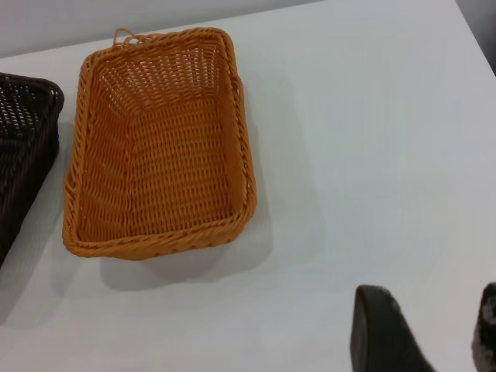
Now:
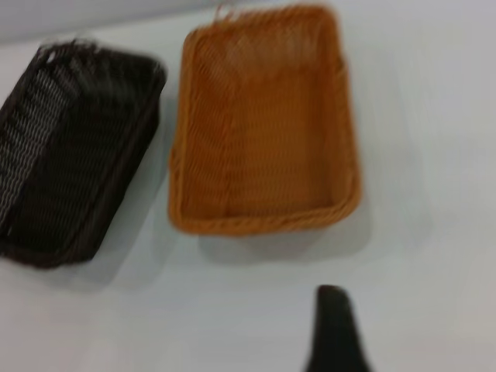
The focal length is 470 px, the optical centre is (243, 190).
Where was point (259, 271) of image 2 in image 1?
[165, 292]
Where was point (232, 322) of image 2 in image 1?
[137, 348]
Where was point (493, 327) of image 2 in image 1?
hidden
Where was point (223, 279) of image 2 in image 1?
[127, 304]
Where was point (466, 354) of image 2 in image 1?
hidden
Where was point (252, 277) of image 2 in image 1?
[157, 299]
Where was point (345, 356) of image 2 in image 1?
on the gripper
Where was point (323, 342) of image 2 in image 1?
on the gripper
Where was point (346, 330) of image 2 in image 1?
on the gripper
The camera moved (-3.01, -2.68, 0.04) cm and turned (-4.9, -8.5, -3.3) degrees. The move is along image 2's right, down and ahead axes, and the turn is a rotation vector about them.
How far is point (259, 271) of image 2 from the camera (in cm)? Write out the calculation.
Same point in image 1: (165, 292)
Lens distortion: small
With the camera's turn undone = (165, 292) rotated by (4.9, 8.5, 3.3) degrees = (232, 247)
Parallax in x = 232 - 259 = -27 px
Pixels from centre = 232 - 243 = -11 px
Depth = (focal length * move right - pixels from centre * move ahead) / parallax = (470 * (-3.01) - (-11) * 0.04) / (-27) = (-1414.7 - (-0.44)) / (-27) = -1414.26 / (-27) = 52.4 cm
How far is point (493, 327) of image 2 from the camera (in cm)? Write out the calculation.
Same point in image 1: hidden, so can't triangulate
Estimated depth: about 43.9 cm
